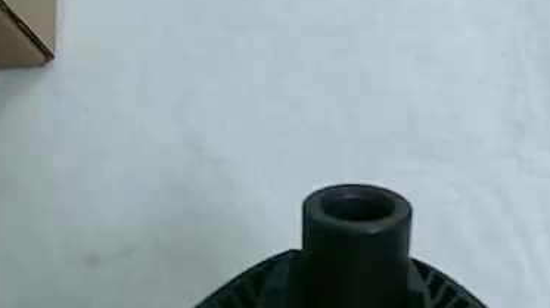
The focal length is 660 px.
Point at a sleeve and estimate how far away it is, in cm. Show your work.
Position in the image: (356, 227)
Endpoints: (303, 293), (411, 297)
Span in pixels = √((411 − 303)² + (297 − 293)²) = 108 px
True span ≈ 2.1 cm
Depth = focal length × true span / span in pixels = 660 × 2.1 / 108 = 12.8 cm
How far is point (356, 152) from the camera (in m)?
0.207
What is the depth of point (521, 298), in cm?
19.4
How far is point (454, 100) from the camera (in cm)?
21.2
